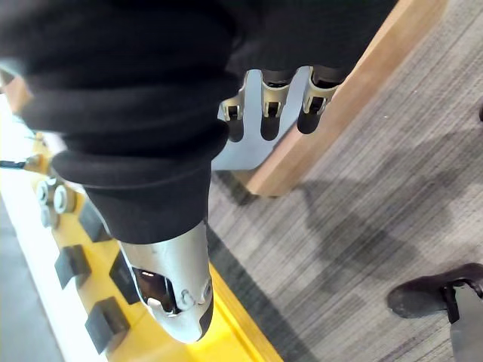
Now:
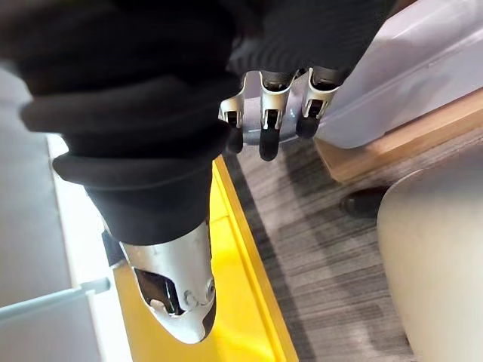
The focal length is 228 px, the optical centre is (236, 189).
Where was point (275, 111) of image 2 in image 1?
on the gripper
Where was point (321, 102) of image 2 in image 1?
on the gripper
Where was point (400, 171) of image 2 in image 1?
[318, 168]
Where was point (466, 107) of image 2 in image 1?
hidden
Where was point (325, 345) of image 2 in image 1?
[332, 356]
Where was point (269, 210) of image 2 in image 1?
[234, 243]
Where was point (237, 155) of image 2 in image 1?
hidden
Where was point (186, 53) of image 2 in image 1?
on the gripper
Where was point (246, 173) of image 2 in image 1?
hidden
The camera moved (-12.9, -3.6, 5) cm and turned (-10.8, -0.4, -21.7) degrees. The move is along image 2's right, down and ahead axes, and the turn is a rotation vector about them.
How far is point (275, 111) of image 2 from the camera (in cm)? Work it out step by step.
In image 1: it moves with the camera, so can't triangulate
Depth ≈ 14.5 cm
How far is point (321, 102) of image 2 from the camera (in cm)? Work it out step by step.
In image 1: it moves with the camera, so can't triangulate
Depth ≈ 13.9 cm
